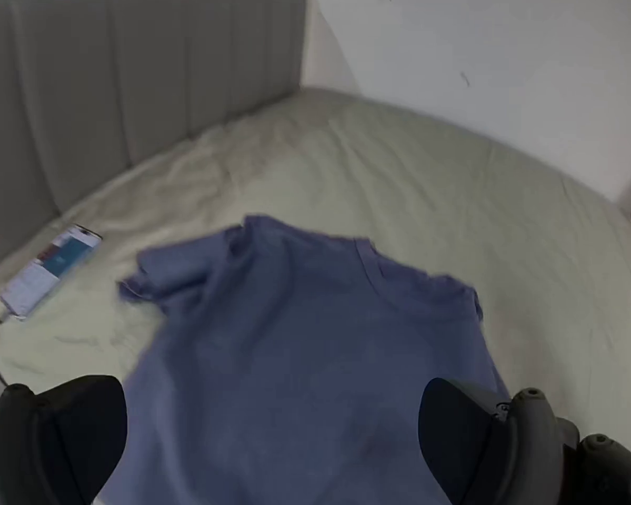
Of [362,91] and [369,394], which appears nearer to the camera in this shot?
[369,394]

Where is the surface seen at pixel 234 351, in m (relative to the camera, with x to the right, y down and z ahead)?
(-0.070, 0.089, 0.251)

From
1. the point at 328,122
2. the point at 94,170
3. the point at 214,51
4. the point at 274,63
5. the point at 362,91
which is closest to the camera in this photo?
the point at 94,170

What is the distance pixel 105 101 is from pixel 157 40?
0.150 m

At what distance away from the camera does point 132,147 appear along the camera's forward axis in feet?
1.441

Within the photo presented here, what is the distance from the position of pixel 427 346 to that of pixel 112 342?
0.309 meters

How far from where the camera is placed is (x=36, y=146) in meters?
0.264

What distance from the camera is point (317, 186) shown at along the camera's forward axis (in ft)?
1.554

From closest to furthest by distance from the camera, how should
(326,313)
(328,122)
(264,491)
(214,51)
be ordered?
(264,491), (326,313), (214,51), (328,122)

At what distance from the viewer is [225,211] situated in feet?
1.295

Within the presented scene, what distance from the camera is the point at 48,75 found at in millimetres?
235

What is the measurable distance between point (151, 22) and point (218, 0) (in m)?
0.200

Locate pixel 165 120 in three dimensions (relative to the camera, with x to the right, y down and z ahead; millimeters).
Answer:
(-283, -256, 488)

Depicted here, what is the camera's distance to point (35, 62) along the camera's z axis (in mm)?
208

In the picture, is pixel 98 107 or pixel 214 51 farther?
pixel 214 51

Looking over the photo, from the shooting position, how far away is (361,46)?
0.901 meters

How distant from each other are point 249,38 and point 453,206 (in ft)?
2.044

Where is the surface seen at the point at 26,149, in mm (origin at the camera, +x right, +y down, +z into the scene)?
(-378, -136, 251)

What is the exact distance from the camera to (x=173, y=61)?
0.440 metres

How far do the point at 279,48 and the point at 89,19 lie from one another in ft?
2.114

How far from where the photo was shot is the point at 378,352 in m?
0.278

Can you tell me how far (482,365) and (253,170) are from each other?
0.433 m

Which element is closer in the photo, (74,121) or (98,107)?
(74,121)
